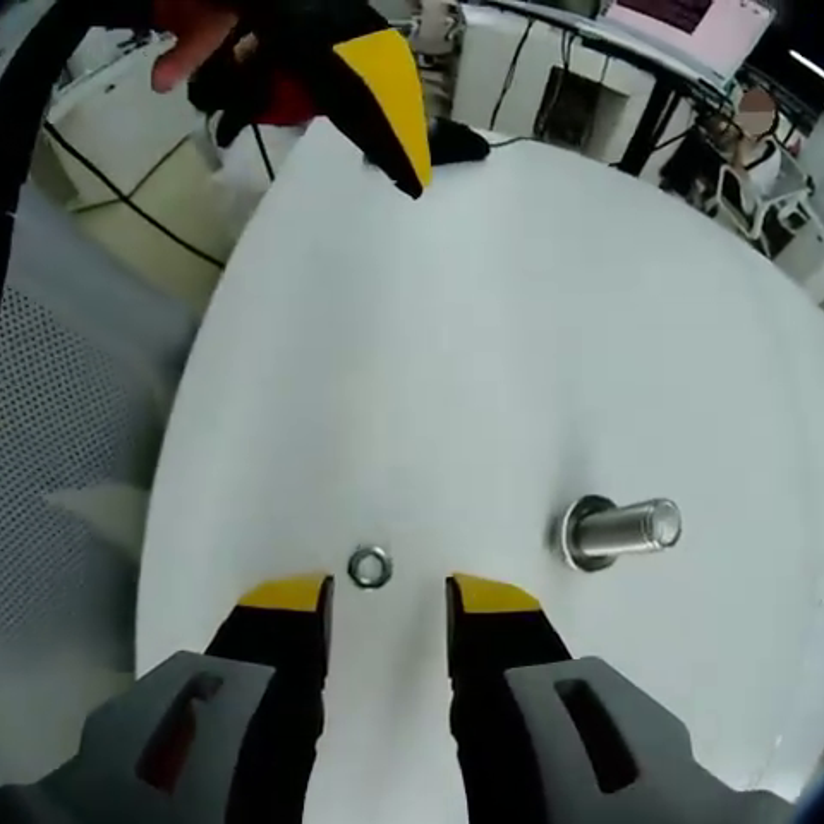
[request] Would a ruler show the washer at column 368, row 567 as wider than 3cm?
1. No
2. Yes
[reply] 1
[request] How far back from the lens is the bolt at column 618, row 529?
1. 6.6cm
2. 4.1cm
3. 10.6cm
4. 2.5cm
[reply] 3
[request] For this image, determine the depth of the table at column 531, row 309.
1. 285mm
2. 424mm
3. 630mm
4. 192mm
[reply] 4
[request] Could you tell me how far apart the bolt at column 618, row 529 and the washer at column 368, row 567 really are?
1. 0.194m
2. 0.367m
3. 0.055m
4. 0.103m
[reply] 4
